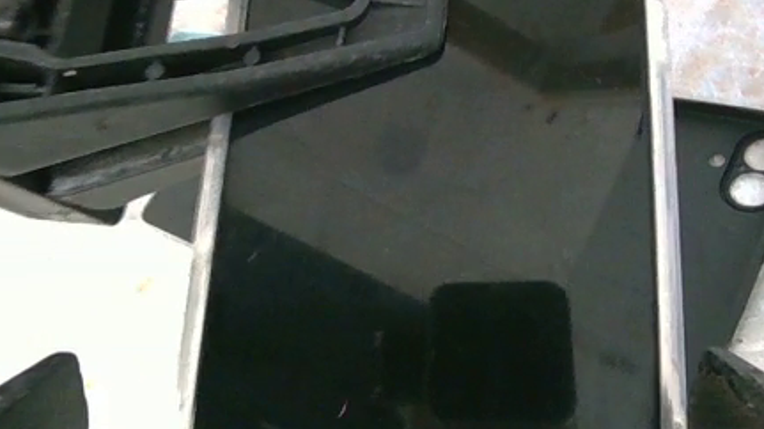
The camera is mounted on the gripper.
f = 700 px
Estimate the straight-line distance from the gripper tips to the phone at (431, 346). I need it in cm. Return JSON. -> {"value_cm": 1.3}
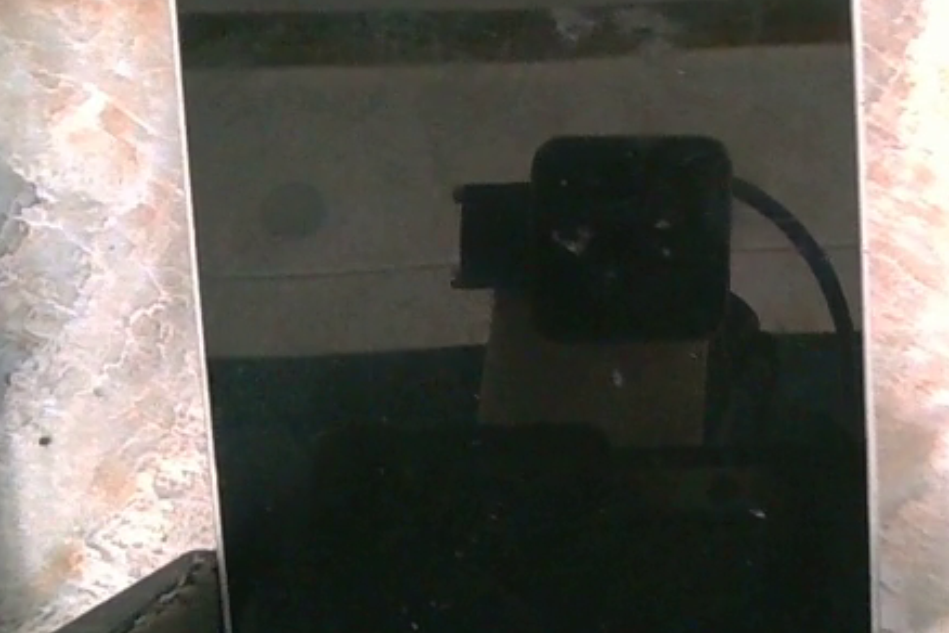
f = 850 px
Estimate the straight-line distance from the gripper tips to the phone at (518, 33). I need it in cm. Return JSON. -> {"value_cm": 6.2}
